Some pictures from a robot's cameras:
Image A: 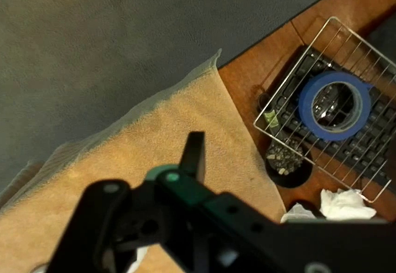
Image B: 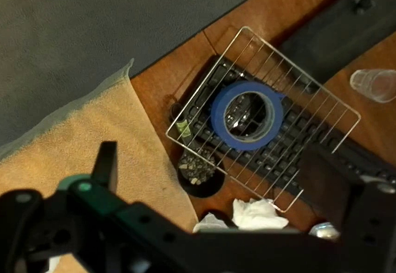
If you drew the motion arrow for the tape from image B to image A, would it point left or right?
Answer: Right.
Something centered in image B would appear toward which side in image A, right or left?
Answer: Right.
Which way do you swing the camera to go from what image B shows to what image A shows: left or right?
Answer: Left.
